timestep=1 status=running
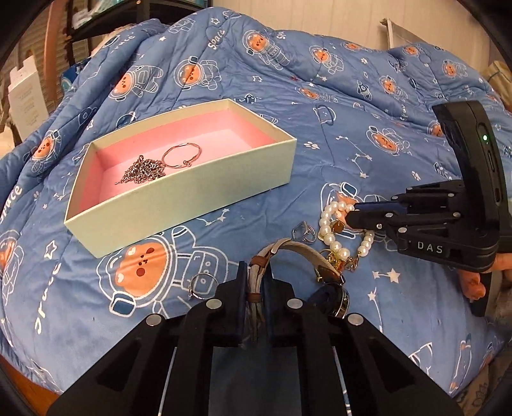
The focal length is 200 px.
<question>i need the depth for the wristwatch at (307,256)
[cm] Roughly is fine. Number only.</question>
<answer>13</answer>
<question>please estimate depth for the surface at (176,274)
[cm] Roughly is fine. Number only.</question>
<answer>12</answer>
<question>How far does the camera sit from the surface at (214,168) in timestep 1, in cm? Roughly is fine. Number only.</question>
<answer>14</answer>
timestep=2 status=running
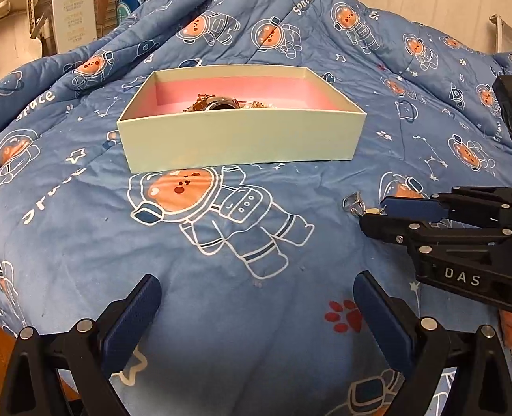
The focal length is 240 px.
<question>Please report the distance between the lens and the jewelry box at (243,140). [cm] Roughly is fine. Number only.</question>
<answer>18</answer>
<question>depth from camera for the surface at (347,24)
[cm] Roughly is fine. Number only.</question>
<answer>40</answer>
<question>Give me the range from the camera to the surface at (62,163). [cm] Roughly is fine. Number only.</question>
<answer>18</answer>
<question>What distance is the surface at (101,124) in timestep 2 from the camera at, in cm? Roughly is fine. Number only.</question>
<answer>23</answer>
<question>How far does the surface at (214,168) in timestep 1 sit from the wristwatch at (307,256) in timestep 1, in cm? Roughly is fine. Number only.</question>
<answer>9</answer>
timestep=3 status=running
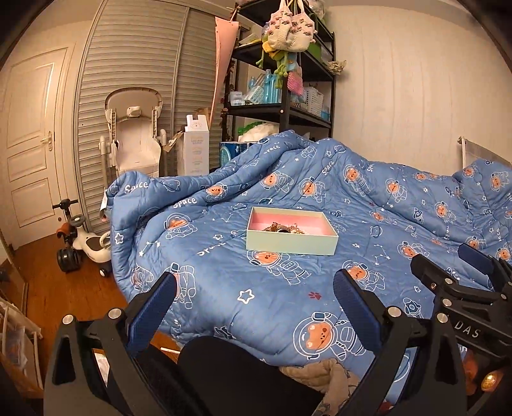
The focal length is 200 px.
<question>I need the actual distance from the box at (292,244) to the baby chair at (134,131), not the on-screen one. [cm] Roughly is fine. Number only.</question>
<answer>150</answer>
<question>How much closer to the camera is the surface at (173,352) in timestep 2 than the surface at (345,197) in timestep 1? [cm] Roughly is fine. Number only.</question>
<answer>10</answer>
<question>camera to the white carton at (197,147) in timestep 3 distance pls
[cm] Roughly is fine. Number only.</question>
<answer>82</answer>
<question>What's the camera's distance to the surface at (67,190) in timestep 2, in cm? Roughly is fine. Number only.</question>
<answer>15</answer>
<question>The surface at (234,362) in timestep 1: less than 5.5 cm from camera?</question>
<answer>No</answer>
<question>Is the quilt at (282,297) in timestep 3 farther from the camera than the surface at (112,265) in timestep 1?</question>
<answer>Yes</answer>
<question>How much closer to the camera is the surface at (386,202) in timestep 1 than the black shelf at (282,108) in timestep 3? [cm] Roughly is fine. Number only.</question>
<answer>77</answer>
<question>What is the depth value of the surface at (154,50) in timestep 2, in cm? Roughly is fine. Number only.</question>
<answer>36</answer>
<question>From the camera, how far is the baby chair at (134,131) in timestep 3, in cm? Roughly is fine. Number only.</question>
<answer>123</answer>
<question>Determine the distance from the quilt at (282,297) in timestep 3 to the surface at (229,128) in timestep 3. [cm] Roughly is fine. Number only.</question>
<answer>213</answer>
